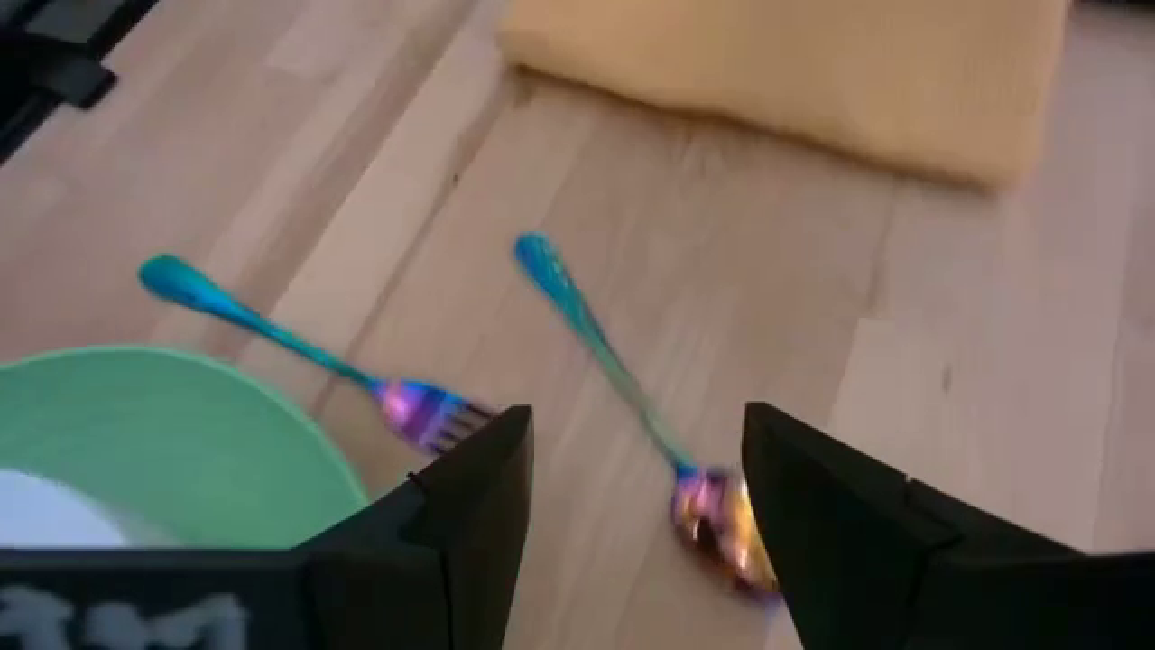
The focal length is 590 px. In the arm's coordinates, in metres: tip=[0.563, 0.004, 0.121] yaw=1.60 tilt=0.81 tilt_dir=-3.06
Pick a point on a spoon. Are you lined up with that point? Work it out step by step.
Spoon: at (711, 511)
Where the gripper would land if lowered vertically: (627, 518)
Error right in the image ≈ 0.029 m
Error up in the image ≈ 0.001 m
Image right, in the arm's axes = (cos(yaw), sin(yaw)) = (cos(1.60), sin(1.60)) = (-0.029, 1.000)
Image up, in the arm's axes = (-sin(yaw), cos(yaw)) = (-1.000, -0.029)
Move = error right × image right + error up × image up = 0.029 × (-0.029, 1.000) + 0.001 × (-1.000, -0.029) = (-0.002, 0.029) m
New position = tip + move = (0.563, 0.004) + (-0.002, 0.029) = (0.561, 0.033) m
Length of the move = √((-0.002)² + 0.029²) = 0.029 m
Lined up (within 0.02 m)? 0.029 ≥ 0.02, so no
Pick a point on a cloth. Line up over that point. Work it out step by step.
Cloth: at (899, 80)
Where the gripper would land if lowered vertically: (627, 518)
Error right in the image ≈ 0.125 m
Error up in the image ≈ 0.180 m
Image right, in the arm's axes = (cos(yaw), sin(yaw)) = (cos(1.60), sin(1.60)) = (-0.029, 1.000)
Image up, in the arm's axes = (-sin(yaw), cos(yaw)) = (-1.000, -0.029)
Move = error right × image right + error up × image up = 0.125 × (-0.029, 1.000) + 0.180 × (-1.000, -0.029) = (-0.184, 0.120) m
New position = tip + move = (0.563, 0.004) + (-0.184, 0.120) = (0.379, 0.124) m
Length of the move = √((-0.184)² + 0.120²) = 0.220 m
Lined up already (within 0.02 m)? 0.220 ≥ 0.02, so no
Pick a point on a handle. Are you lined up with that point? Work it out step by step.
Handle: at (174, 280)
Where the gripper would land if lowered vertically: (627, 518)
Error right in the image ≈ -0.203 m
Error up in the image ≈ 0.103 m
Image right, in the arm's axes = (cos(yaw), sin(yaw)) = (cos(1.60), sin(1.60)) = (-0.029, 1.000)
Image up, in the arm's axes = (-sin(yaw), cos(yaw)) = (-1.000, -0.029)
Move = error right × image right + error up × image up = -0.203 × (-0.029, 1.000) + 0.103 × (-1.000, -0.029) = (-0.097, -0.206) m
New position = tip + move = (0.563, 0.004) + (-0.097, -0.206) = (0.466, -0.202) m
Length of the move = √((-0.097)² + (-0.206)²) = 0.228 m
Lined up (within 0.02 m)? 0.228 ≥ 0.02, so no
